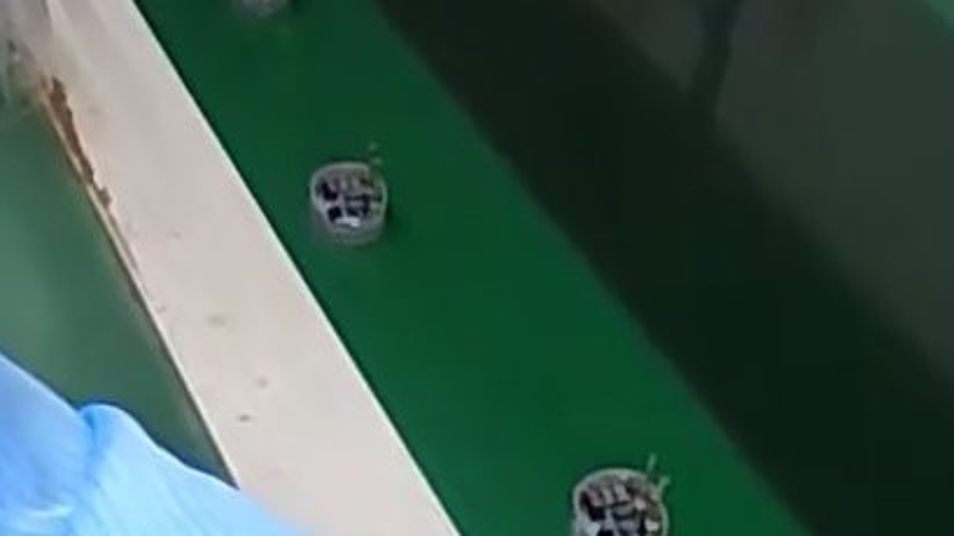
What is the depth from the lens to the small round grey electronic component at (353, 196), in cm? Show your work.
Opposite edges: (348, 160), (348, 242)
Physical span across the line of sight ≈ 2.9 cm
Span in the image = 242 - 160 = 82 px
Focal length ≈ 1540 px
Depth = focal length × physical span / span in the image = 1540 × 2.9 / 82 = 54.5 cm
